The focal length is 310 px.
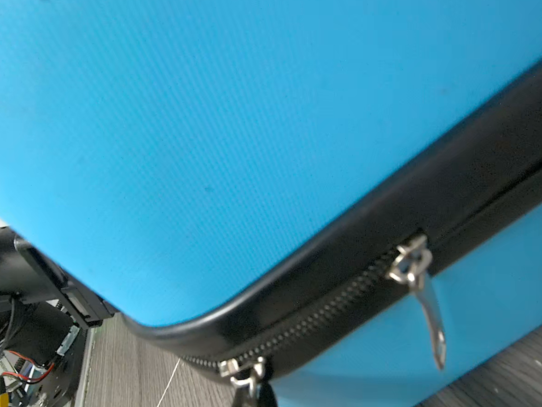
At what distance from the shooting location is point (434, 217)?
2.79 inches

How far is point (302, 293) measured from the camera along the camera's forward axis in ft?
0.240

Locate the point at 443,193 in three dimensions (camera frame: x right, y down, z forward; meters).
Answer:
(0.037, -0.002, 0.068)

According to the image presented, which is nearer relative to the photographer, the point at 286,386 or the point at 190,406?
the point at 286,386

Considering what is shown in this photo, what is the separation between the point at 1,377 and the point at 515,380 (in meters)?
0.488

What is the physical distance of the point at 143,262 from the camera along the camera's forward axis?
6.4 cm

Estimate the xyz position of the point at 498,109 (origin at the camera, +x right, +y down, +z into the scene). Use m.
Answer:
(0.044, -0.017, 0.063)

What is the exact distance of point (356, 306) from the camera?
0.077 meters

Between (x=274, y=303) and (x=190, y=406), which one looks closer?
(x=274, y=303)

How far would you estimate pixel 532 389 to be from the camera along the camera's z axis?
0.408ft

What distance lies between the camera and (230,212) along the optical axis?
0.206 feet

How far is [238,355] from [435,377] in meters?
0.096

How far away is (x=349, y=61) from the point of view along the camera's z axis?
55 millimetres

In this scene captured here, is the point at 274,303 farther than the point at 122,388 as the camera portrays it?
No

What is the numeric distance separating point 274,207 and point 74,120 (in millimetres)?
39

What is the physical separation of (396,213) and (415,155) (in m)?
0.012

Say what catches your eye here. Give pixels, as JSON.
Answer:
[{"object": "black zipper band", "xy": [454, 191]}]

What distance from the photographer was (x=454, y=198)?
0.229 feet
